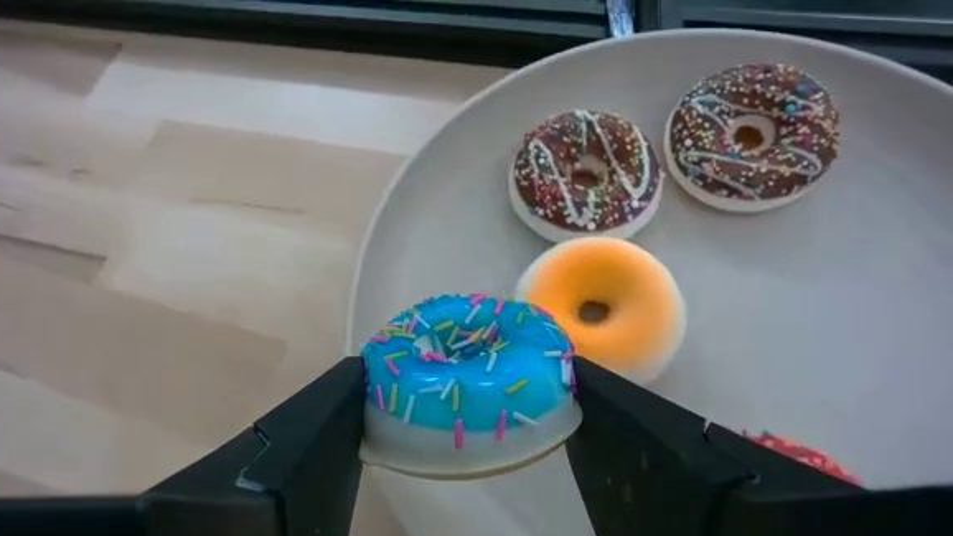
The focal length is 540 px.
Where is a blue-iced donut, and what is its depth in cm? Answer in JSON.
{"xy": [469, 385], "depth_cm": 8.7}
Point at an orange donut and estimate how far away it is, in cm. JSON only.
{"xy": [607, 305], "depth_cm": 16.1}
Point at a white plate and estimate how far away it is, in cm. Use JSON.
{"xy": [887, 345], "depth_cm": 14.6}
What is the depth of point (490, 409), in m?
0.085
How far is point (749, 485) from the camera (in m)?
0.060
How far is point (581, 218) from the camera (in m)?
0.168
